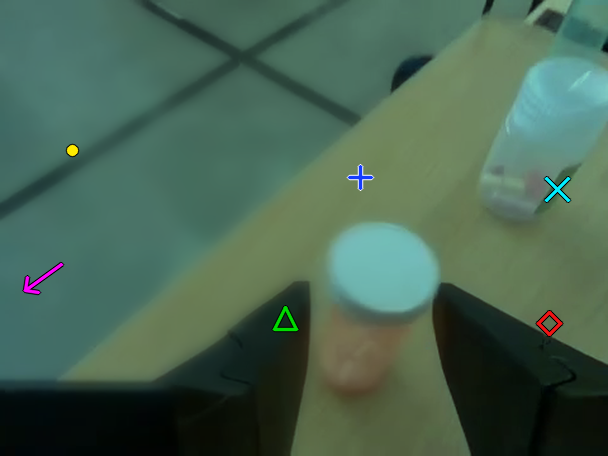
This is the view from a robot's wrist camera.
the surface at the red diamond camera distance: 5.6 inches
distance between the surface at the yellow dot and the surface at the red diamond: 66.5 inches
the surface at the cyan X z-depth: 6.2 inches
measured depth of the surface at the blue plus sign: 7.4 inches
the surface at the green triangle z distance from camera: 3.2 inches
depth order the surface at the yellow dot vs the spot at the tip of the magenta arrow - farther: the surface at the yellow dot
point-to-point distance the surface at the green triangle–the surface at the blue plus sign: 4.6 inches
